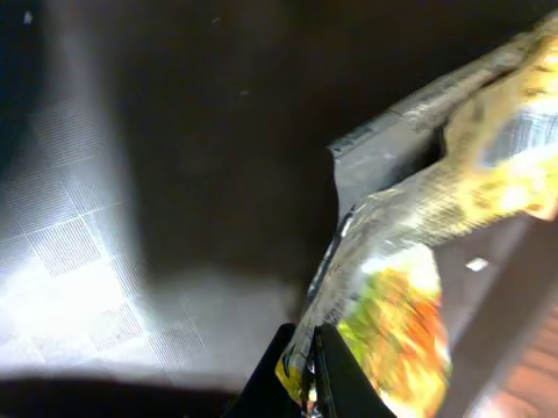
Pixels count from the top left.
The spot at pixel (531, 247) appears at a camera distance of 4.9 in.
Of the spot at pixel (524, 354) and the spot at pixel (378, 51), the lower depth value goes to the spot at pixel (378, 51).
The distance from the camera to the spot at pixel (30, 131) comes out to 3.4 in.
Measured from the camera, the spot at pixel (322, 141) is 4.0 in away.
The spot at pixel (94, 350) sits 4.2 in from the camera.
Between the spot at pixel (378, 51) and the spot at pixel (94, 350), the distance is 4.3 in.
The spot at pixel (149, 358) lies at roughly 4.3 in from the camera.
A straight line from the spot at pixel (524, 354) to the spot at pixel (30, 131) would be 7.4 in long.
